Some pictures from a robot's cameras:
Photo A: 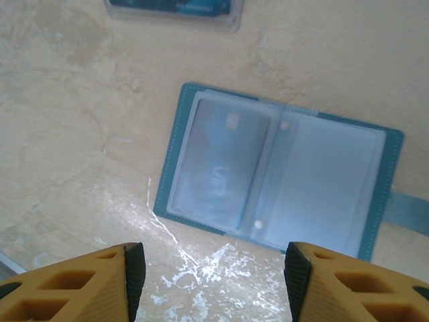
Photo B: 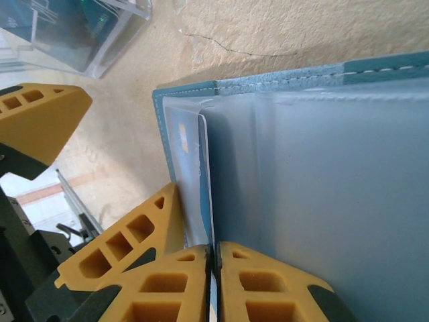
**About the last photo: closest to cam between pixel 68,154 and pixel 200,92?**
Pixel 200,92 is closest.

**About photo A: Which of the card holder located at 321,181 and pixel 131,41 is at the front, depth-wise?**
The closer one is the card holder located at 321,181.

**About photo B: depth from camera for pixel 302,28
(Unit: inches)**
2.7 inches, roughly.

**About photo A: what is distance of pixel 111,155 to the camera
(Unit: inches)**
Pixel 111,155 sits about 8.4 inches away.

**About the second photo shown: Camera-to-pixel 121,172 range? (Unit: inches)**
Roughly 9.0 inches from the viewpoint.

